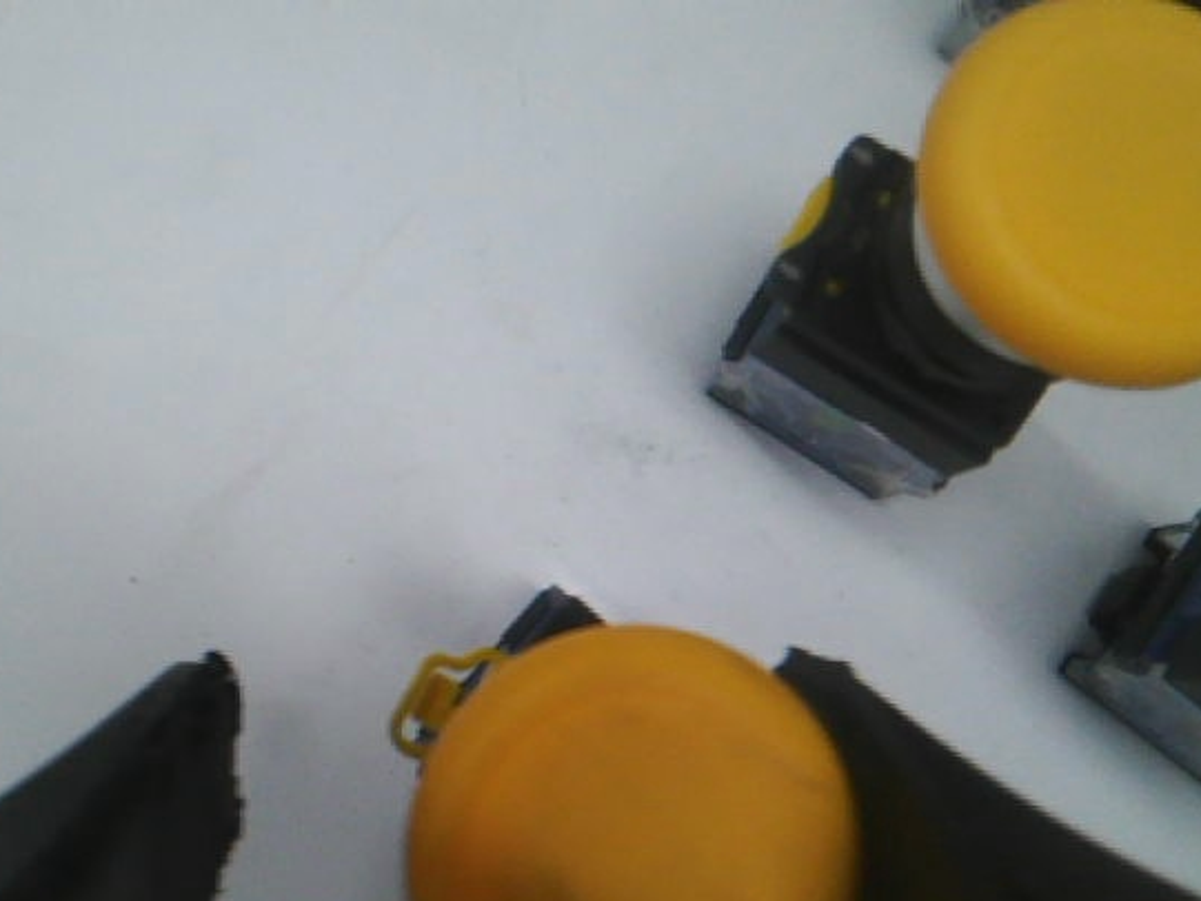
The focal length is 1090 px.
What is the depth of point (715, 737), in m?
0.094
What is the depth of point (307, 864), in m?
0.158
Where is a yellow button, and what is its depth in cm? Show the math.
Location: (636, 842)
Endpoints: (409, 845), (855, 845)
Apparent span = 855 - 409 = 446 px
True span: about 3.9 cm
Depth = focal length * true span / apparent span = 1090 * 3.9 / 446 = 9.5 cm
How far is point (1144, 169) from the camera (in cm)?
9.9
